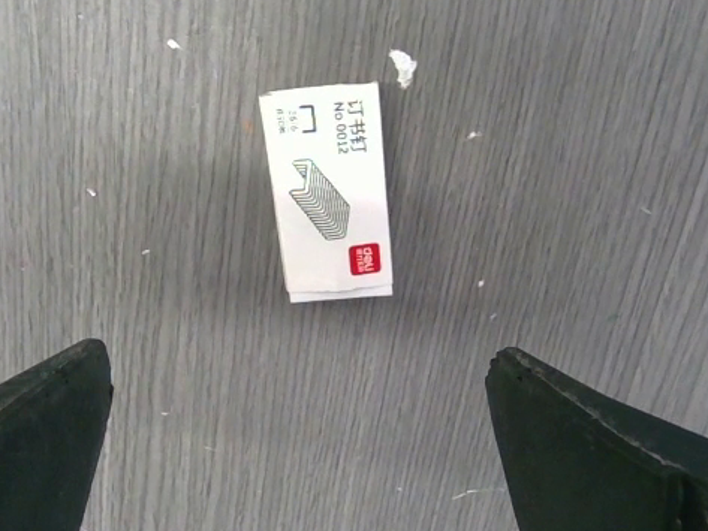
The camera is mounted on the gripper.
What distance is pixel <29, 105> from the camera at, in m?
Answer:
0.179 m
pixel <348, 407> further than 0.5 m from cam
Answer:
no
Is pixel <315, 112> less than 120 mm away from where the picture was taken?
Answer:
no
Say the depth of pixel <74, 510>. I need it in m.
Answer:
0.122 m
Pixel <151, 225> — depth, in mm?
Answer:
191 mm
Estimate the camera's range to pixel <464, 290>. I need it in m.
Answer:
0.200 m
